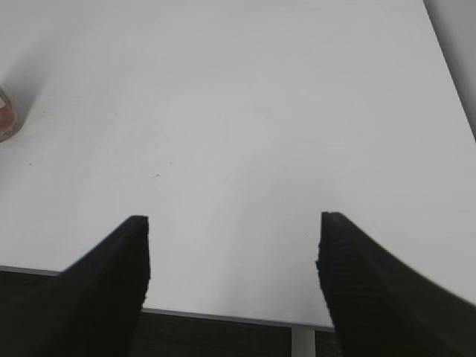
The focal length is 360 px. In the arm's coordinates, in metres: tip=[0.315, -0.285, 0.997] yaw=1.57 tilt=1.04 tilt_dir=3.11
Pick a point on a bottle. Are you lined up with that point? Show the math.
Bottle: pixel (10, 124)
Spot straight below the gripper: (219, 351)
Gap right in the image ~ -0.227 m
Gap up in the image ~ 0.223 m
Image right, in the arm's axes = (cos(yaw), sin(yaw)) = (cos(1.57), sin(1.57)) = (0.001, 1.000)
Image up, in the arm's axes = (-sin(yaw), cos(yaw)) = (-1.000, 0.001)
Move = gap right * image right + gap up * image up = -0.227 * (0.001, 1.000) + 0.223 * (-1.000, 0.001) = (-0.223, -0.227) m
Target = tip + move = (0.315, -0.285) + (-0.223, -0.227) = (0.092, -0.512) m
Length of the move = sqrt((-0.223)**2 + (-0.227)**2) = 0.318 m
Lined up (within 0.02 m)? 0.318 >= 0.02, so no
